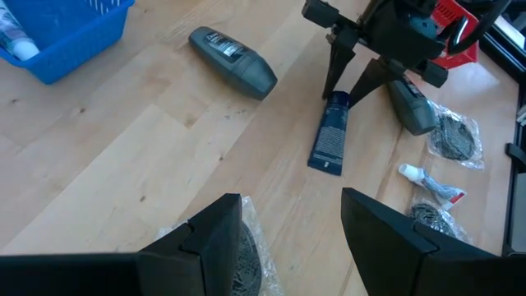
The white toiletry tube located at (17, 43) and the blue bin located at (76, 38) differ in distance from the gripper's fingertips, and the closer object is the blue bin.
the white cap located at (413, 173) is the destination; in depth from the camera, the blue bin located at (76, 38) goes farther
Relative to the white toiletry tube, the white cap located at (413, 173) is on the right in the image.
Toward the white cap located at (413, 173), the blue bin located at (76, 38) must move in the image in this vertical direction: down.
